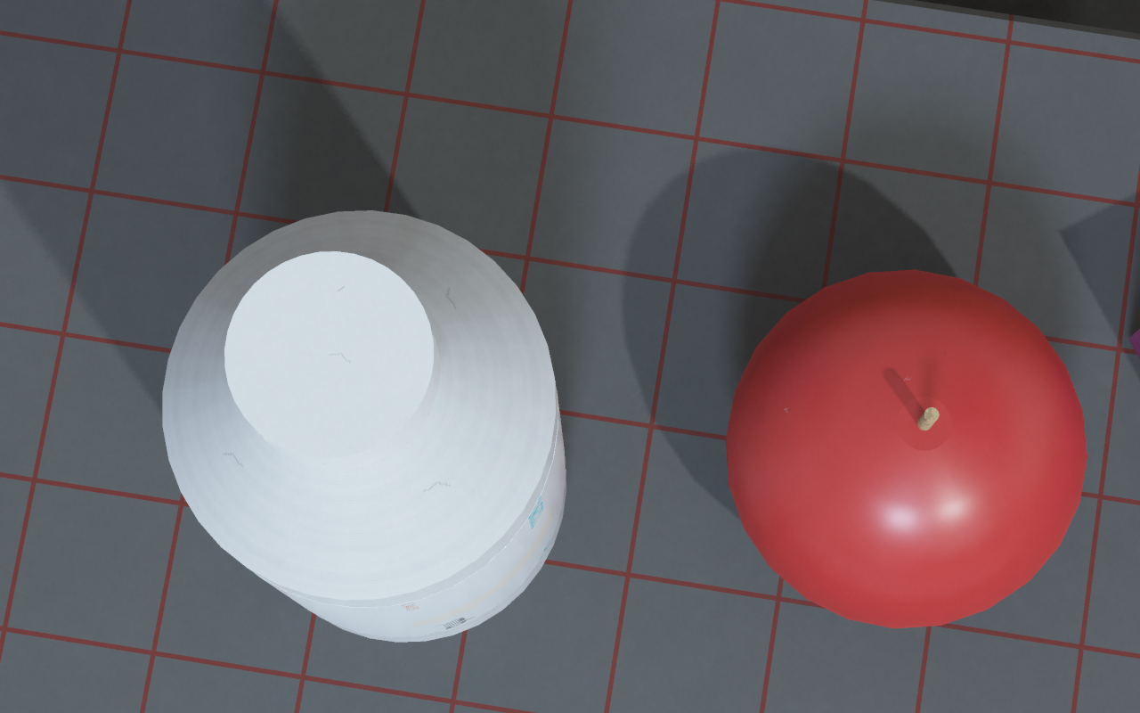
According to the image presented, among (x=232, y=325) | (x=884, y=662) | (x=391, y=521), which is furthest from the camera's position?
(x=884, y=662)

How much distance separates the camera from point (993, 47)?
519 mm

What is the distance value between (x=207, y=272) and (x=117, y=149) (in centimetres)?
3.2

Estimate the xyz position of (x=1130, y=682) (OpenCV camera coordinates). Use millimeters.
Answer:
(109, 63, 496)

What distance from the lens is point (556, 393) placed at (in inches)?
16.35

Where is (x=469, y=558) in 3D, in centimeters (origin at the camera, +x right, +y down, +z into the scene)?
(-1.6, 3.2, 40.1)

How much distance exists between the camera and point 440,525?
0.39 metres

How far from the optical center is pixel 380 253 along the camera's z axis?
1.296 ft

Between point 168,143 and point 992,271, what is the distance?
0.17 m

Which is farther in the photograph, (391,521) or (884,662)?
(884,662)

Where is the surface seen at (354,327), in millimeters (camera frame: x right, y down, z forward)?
(-31, -4, 364)

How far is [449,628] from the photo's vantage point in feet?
1.58

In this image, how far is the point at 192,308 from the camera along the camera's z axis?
1.341 feet

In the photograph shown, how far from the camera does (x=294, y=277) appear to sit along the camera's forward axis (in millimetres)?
366

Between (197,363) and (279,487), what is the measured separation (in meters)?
0.03

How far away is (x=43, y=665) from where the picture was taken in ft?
1.64

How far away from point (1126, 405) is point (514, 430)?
0.528 feet

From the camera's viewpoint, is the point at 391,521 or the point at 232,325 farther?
the point at 391,521

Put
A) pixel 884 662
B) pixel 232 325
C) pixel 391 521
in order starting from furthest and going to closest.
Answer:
pixel 884 662, pixel 391 521, pixel 232 325

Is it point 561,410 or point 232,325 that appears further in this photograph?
point 561,410

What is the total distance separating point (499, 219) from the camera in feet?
1.69

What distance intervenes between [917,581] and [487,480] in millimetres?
95

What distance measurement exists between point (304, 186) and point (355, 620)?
10.7cm
